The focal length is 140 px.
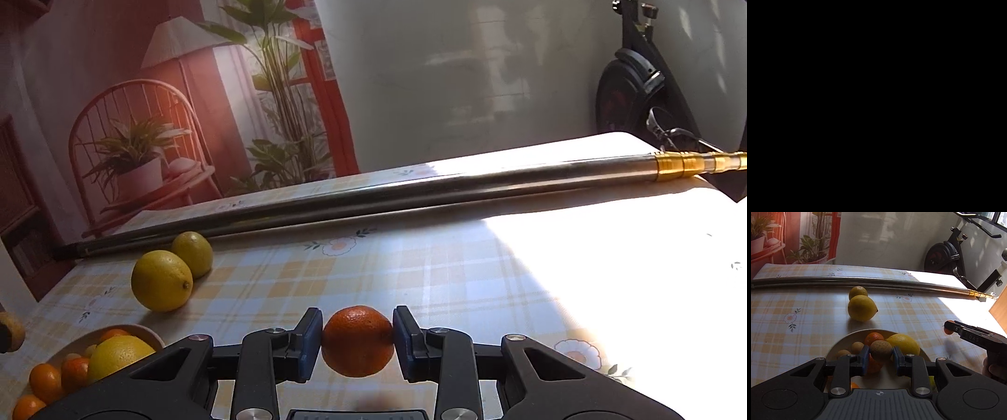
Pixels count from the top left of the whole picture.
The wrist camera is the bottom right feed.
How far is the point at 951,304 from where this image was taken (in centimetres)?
46.3

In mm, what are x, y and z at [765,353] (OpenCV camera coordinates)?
(-216, 71, 205)

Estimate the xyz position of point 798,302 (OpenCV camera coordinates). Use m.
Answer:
(-0.198, -0.032, 0.316)

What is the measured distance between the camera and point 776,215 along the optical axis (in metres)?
0.494

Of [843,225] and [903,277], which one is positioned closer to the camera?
[903,277]

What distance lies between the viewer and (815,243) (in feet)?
2.921

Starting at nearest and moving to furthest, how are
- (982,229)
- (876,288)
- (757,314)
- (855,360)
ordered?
(855,360), (757,314), (876,288), (982,229)

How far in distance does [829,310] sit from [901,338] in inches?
7.23

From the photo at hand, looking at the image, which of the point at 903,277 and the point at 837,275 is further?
the point at 903,277

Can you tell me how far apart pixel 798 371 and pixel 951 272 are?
1.324m

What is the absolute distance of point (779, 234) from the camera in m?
0.591

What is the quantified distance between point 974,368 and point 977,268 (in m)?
1.263

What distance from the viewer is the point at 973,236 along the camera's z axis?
1.083 metres

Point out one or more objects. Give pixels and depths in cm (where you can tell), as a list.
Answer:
- small brown round fruit (881, 350): 13.8 cm
- checked bench (787, 319): 27.3 cm
- lemon (905, 343): 23.2 cm
- orange mandarin (874, 337)
- pale bowl (844, 341): 24.3 cm
- long metal pole (844, 280): 38.4 cm

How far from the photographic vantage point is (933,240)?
1.421m

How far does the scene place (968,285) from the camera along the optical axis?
94.8cm

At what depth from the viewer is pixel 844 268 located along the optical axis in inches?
19.10

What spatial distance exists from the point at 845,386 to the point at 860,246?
1.485 meters
